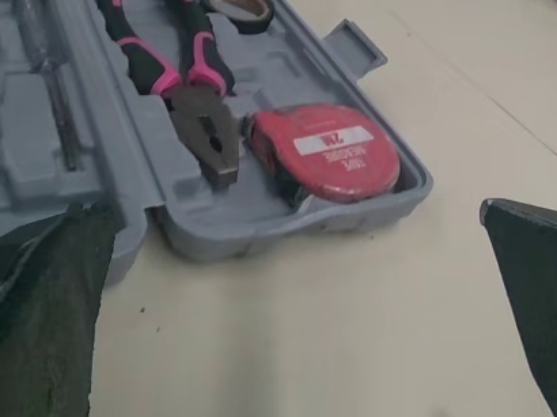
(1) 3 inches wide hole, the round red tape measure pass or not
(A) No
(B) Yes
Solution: (B)
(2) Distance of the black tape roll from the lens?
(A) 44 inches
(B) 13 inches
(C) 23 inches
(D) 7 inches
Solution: (B)
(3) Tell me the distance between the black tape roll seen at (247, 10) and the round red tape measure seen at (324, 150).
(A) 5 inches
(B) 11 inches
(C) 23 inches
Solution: (A)
